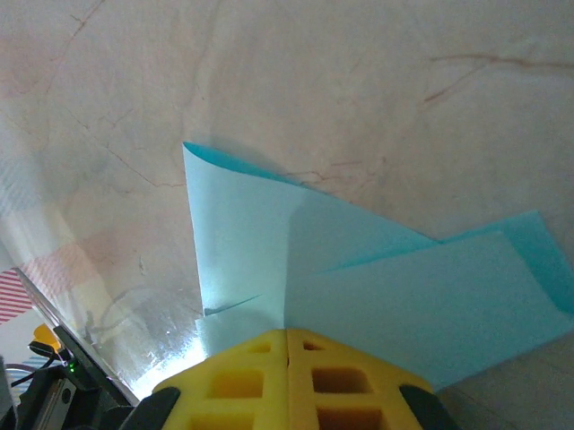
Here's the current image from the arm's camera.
the point at (53, 182) camera distance: 7.6 in.
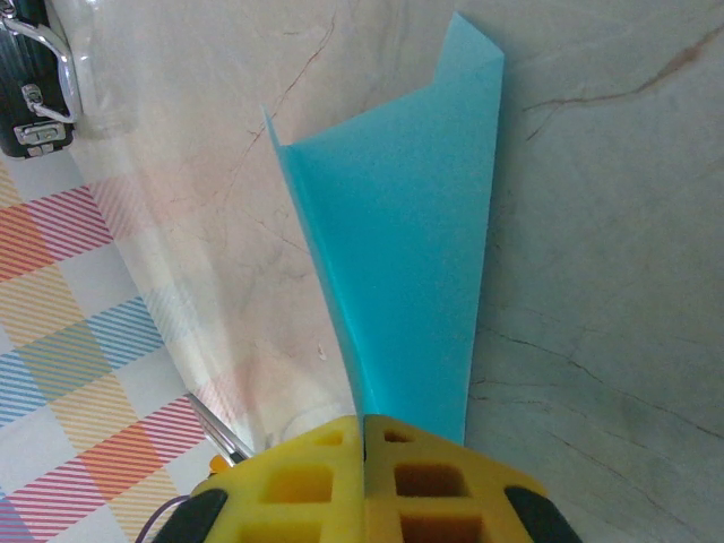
the point at (440, 402) camera distance: 5.2 in.
